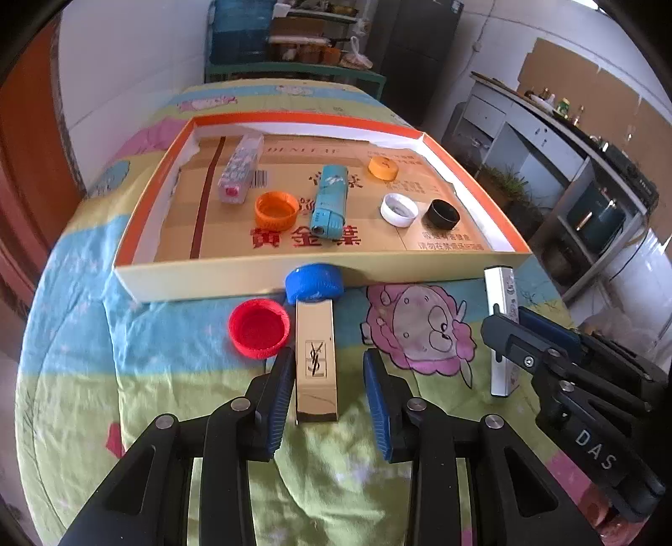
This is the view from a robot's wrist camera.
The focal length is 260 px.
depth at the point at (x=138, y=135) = 10.0in
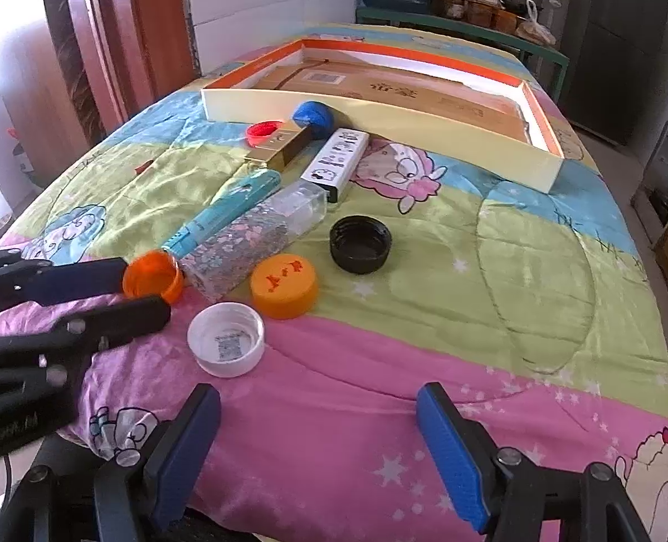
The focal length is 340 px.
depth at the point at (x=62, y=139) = 18.0in
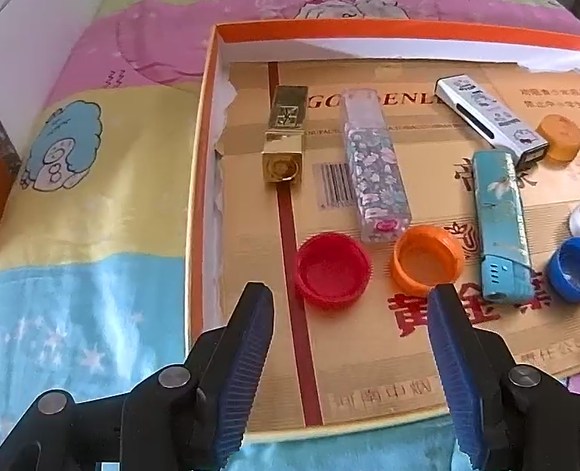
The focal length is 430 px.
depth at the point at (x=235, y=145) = 8.6in
